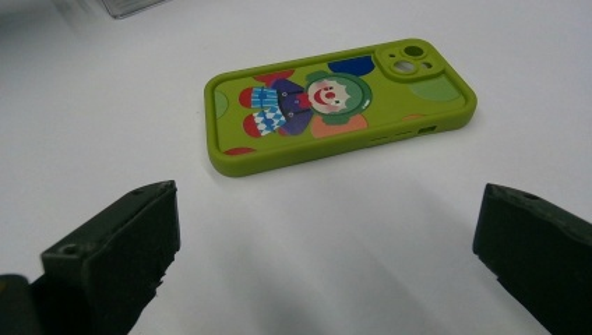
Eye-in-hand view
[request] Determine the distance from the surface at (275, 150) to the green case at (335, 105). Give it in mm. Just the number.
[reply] 46
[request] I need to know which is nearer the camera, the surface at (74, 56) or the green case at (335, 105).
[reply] green case at (335, 105)
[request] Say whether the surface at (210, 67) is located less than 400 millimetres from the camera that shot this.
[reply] yes
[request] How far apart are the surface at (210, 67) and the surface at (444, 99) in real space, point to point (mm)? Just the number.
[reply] 160
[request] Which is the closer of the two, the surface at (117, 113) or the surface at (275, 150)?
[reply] surface at (275, 150)
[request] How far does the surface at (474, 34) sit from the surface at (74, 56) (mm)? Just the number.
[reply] 315
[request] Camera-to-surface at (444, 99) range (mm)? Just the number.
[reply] 170
